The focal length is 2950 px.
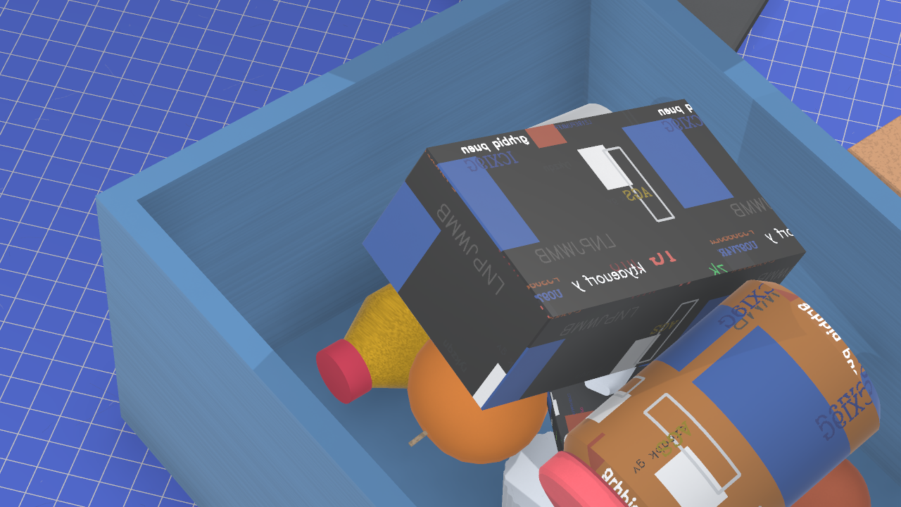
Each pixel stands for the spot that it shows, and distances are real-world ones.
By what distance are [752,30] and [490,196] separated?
17.96 inches

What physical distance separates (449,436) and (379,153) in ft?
0.50

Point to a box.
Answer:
(574, 246)

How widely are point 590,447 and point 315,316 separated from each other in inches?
11.46

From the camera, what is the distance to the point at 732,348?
1.28m

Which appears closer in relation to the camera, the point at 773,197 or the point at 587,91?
the point at 773,197

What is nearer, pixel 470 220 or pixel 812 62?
pixel 470 220

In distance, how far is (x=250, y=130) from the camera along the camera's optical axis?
139.6 cm

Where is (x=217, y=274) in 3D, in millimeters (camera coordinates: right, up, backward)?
(-114, -10, -1447)

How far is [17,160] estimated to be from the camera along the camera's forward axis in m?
1.61

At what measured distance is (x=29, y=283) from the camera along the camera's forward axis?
61.26 inches

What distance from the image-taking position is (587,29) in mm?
1516

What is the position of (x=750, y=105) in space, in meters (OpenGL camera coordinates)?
(0.144, 0.071, -1.419)

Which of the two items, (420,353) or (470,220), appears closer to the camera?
(470,220)

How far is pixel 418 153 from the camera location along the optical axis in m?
1.49

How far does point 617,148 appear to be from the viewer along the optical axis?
4.383ft

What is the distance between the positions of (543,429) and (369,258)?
127mm

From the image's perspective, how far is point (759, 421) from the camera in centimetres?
126.5
